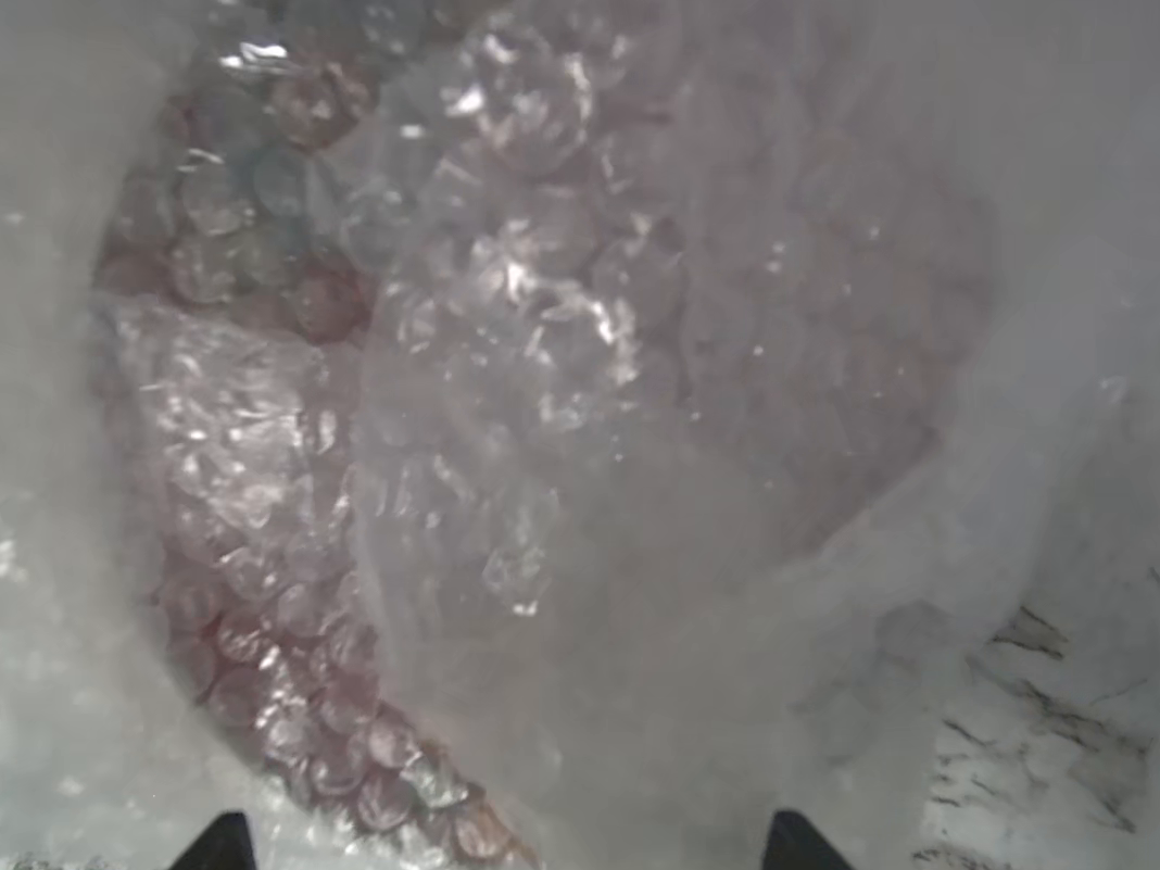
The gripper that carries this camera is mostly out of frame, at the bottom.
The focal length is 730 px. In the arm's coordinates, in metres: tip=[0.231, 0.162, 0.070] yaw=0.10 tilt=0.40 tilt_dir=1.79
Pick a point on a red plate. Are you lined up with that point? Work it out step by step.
Red plate: at (275, 653)
Going straight down, the gripper lands at: (532, 682)
Gap right in the image ~ -0.057 m
Gap up in the image ~ 0.006 m
Image right, in the arm's axes = (cos(yaw), sin(yaw)) = (cos(0.10), sin(0.10)) = (0.995, 0.100)
Image up, in the arm's axes = (-sin(yaw), cos(yaw)) = (-0.100, 0.995)
Move = gap right * image right + gap up * image up = -0.057 * (0.995, 0.100) + 0.006 * (-0.100, 0.995) = (-0.057, 0.000) m
Target = tip + move = (0.231, 0.162) + (-0.057, 0.000) = (0.174, 0.162) m
Length of the move = sqrt((-0.057)**2 + 0.000**2) = 0.057 m
Lined up (within 0.02 m)? 0.057 >= 0.02, so no
